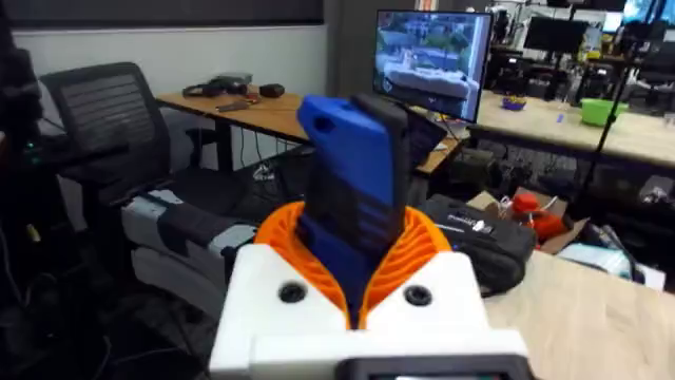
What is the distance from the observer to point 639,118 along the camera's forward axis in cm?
221.7

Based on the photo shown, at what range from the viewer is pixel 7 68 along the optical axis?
2.936 ft

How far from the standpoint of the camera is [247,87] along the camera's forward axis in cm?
216.5

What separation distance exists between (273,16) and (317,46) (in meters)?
0.513

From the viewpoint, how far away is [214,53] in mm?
2307

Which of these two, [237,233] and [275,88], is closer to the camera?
[237,233]

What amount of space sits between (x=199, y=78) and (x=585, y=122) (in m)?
2.179

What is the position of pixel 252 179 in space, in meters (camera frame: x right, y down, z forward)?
(-0.628, -0.029, 2.711)

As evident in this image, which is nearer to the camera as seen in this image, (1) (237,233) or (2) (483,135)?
(1) (237,233)

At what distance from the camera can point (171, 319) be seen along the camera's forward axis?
5.345 ft

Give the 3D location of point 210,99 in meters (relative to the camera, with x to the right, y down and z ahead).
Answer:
(-0.687, -0.441, 2.013)

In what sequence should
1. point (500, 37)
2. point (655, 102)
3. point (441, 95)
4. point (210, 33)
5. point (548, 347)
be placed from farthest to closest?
point (655, 102), point (500, 37), point (210, 33), point (441, 95), point (548, 347)

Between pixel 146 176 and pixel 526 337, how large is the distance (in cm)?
168.5

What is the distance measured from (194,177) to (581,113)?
205.2 centimetres

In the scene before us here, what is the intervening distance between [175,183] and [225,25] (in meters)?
1.110

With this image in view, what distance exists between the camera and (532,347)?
1.817 feet

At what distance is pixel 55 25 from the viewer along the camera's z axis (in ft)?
5.458

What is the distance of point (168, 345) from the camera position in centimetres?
150.7

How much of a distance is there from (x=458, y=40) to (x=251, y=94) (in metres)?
1.235

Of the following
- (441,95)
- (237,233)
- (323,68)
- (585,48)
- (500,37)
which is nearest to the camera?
(237,233)

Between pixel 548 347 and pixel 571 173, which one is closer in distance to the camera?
pixel 548 347

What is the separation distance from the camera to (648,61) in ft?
18.041

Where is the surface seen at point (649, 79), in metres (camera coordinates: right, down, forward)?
(4.436, -1.510, 5.561)
